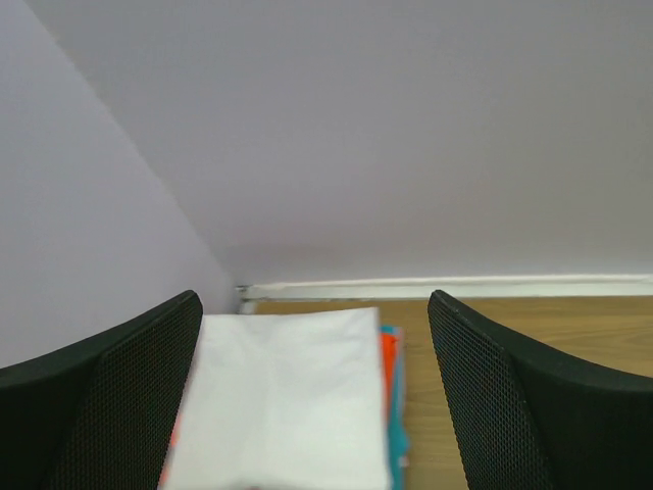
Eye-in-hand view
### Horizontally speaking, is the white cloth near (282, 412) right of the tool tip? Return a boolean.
False

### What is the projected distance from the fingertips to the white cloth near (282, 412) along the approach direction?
0.051 meters

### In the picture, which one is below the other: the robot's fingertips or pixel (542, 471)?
Pixel (542, 471)

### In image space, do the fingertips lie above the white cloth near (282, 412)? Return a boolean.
True

